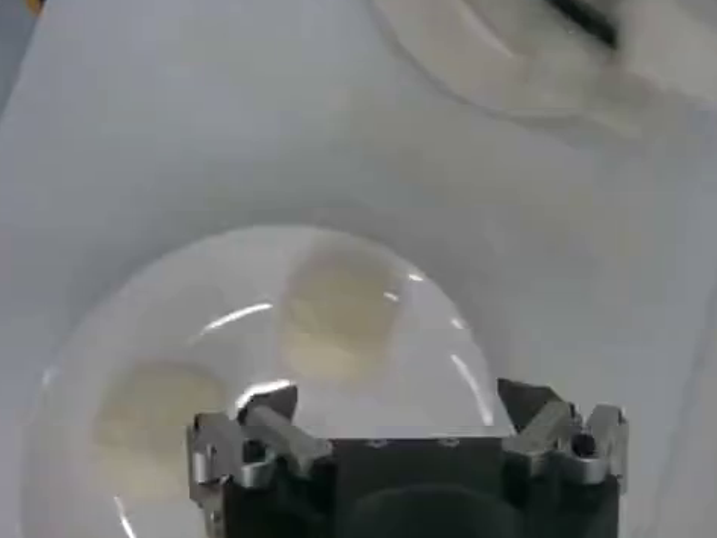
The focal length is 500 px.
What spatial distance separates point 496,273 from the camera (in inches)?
15.38

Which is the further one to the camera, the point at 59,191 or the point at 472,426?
the point at 472,426

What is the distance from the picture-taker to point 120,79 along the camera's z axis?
0.32m

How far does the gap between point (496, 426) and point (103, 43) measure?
37.7 cm

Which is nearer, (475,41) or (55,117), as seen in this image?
(55,117)

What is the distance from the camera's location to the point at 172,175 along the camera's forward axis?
0.33 meters

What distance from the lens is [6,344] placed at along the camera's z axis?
30.8cm

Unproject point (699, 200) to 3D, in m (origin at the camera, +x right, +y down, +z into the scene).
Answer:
(0.304, -0.061, 0.432)

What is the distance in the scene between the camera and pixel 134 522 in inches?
12.86

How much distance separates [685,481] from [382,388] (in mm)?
279

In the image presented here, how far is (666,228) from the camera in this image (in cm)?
42.4

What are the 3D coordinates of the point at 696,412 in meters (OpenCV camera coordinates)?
(0.294, 0.125, 0.417)

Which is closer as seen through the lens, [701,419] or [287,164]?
[287,164]

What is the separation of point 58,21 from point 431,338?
31.5 cm

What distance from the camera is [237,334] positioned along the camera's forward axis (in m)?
0.34

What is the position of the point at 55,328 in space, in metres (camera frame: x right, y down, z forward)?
(-0.186, 0.037, 0.315)

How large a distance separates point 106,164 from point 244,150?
0.09m

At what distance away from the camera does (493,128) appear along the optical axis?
1.265ft

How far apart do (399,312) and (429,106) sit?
0.15m

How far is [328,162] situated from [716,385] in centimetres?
37.4

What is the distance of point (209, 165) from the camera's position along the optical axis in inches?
13.33
